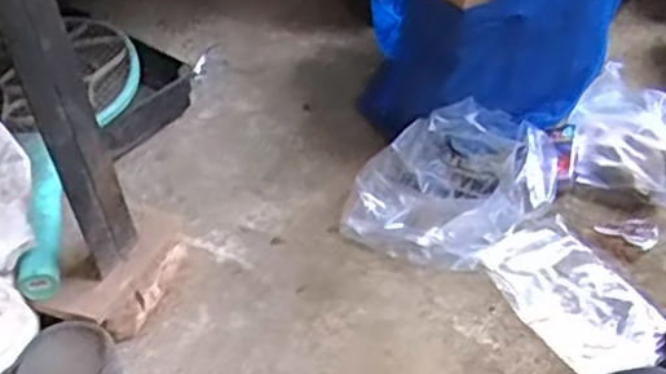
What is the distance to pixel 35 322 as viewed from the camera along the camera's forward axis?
29.53 inches

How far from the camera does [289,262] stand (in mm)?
852

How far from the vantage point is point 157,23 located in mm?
1263

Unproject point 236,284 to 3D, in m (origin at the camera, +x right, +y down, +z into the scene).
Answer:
(-0.097, 0.099, 0.834)

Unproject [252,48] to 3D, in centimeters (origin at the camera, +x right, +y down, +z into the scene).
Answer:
(-11.1, -19.4, 117.6)

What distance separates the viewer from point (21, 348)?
0.730 metres

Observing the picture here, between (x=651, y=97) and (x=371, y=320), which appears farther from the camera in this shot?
(x=651, y=97)

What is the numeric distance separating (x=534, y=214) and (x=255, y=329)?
0.314 metres

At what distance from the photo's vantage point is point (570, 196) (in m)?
0.882

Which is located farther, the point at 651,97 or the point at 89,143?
the point at 651,97

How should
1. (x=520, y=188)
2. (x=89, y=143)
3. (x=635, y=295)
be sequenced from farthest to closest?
(x=520, y=188)
(x=635, y=295)
(x=89, y=143)

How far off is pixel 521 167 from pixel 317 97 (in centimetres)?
31.5

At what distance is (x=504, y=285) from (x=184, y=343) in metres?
0.318

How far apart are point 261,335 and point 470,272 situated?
218 millimetres

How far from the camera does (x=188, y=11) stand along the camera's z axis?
4.082ft

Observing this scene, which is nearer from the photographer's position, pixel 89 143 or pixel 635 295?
pixel 89 143

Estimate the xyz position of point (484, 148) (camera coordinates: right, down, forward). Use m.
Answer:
(0.171, -0.043, 0.909)

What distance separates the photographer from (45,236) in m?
0.782

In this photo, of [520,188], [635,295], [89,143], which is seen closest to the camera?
[89,143]

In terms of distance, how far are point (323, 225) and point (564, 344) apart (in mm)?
289

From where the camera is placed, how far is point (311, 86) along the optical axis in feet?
3.535

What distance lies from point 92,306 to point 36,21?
0.260 metres

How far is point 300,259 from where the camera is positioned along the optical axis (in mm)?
855
